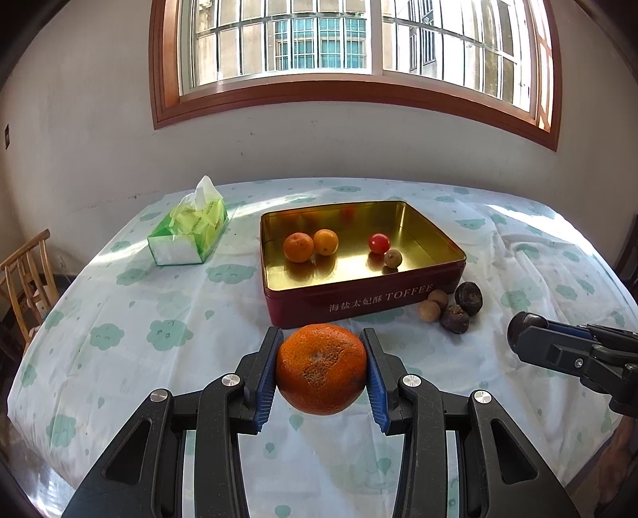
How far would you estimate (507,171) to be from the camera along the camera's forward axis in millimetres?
654

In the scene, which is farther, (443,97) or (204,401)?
(443,97)

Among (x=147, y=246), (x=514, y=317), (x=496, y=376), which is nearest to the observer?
(x=514, y=317)

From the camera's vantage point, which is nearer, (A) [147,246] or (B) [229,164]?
(A) [147,246]

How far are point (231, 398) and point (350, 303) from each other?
0.18 metres

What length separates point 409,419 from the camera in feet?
0.21

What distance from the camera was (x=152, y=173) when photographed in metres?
0.72

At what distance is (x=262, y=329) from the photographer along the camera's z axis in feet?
0.80

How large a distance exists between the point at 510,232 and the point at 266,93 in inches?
29.17

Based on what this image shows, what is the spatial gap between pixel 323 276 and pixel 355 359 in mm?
219

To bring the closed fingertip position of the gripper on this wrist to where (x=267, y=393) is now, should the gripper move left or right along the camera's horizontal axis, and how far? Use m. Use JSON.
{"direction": "left", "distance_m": 0.019}

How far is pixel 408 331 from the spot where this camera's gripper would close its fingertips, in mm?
144

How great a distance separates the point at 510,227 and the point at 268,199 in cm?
56.0

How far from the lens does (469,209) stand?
474mm

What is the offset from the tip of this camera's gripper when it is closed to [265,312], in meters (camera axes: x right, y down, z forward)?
(-0.060, 0.011, 0.132)

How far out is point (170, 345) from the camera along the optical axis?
0.22 meters

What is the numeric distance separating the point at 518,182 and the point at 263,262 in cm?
98.3

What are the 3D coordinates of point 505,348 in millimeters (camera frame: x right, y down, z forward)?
(202, 86, 201)

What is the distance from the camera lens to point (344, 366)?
9.0 centimetres

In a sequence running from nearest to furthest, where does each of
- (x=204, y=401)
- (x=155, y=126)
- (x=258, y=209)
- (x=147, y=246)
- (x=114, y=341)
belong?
1. (x=204, y=401)
2. (x=114, y=341)
3. (x=147, y=246)
4. (x=258, y=209)
5. (x=155, y=126)

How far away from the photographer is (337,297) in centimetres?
23.3

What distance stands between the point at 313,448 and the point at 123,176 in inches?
43.98

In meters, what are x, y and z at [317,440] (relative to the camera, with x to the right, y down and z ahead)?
(-0.002, 0.130, 0.155)

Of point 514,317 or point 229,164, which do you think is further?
point 229,164

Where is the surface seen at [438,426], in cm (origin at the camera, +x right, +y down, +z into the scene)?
(3.4, 4.5, 5.4)

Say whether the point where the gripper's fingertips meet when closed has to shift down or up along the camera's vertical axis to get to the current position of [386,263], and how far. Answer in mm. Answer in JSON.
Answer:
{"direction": "up", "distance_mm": 43}

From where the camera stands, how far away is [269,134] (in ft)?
2.17
